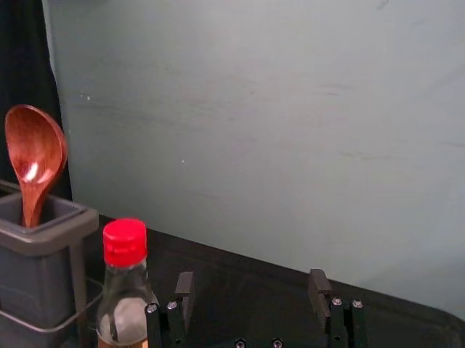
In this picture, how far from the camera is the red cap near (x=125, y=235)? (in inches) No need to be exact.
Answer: It's 8 inches away.
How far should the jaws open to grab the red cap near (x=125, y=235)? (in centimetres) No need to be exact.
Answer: Probably around 3 centimetres.
